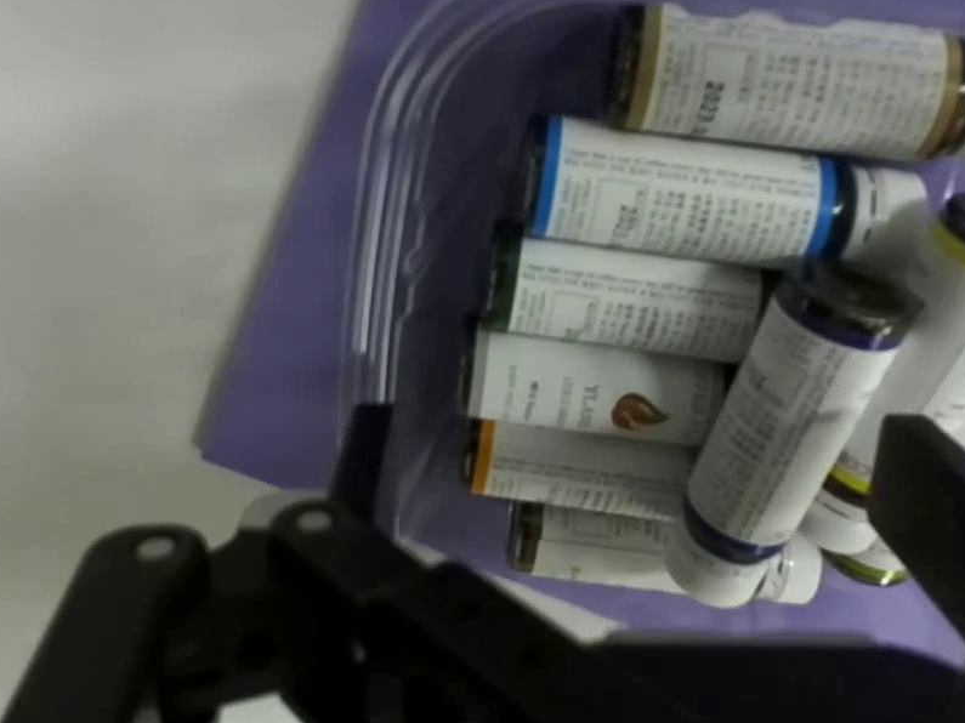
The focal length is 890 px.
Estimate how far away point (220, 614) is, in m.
0.110
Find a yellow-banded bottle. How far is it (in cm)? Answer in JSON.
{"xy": [959, 337], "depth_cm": 16.1}
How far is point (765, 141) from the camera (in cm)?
16.6
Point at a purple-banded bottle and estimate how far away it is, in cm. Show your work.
Pixel: (789, 422)
Edges: (725, 401), (833, 463)
Size in the image = sqrt((833 - 725)**2 + (463 - 401)**2) = 125 px
Physical size ~ 2.3 cm
Depth = focal length * physical size / size in the image = 890 * 2.3 / 125 = 16.4 cm
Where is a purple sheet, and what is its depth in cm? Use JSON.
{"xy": [285, 385], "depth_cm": 23.6}
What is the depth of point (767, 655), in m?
0.094
